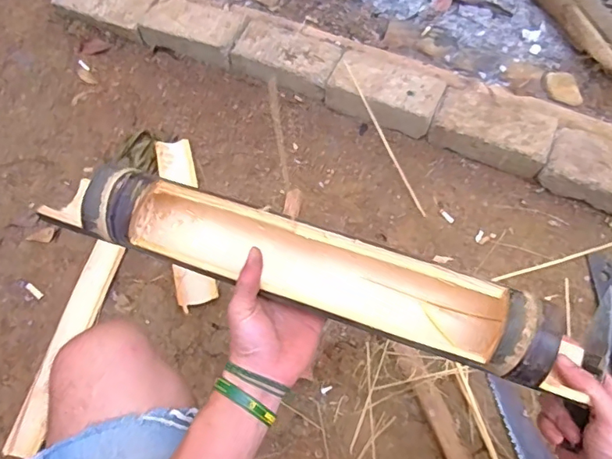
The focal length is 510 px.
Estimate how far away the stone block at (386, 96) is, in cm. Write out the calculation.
Opposite edges: (330, 75), (435, 111)
Physical span ≈ 21.6 cm
Span in pixels = √((435 − 330)² + (111 − 75)²) = 111 px
Distance = focal length × physical span ÷ span in pixels = 510 × 21.6 ÷ 111 = 99.2 cm
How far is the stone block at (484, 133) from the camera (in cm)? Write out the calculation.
Opposite edges: (437, 111), (549, 152)
Physical span ≈ 22.2 cm
Span in pixels = √((549 − 437)² + (152 − 111)²) = 119 px
Distance = focal length × physical span ÷ span in pixels = 510 × 22.2 ÷ 119 = 95.1 cm
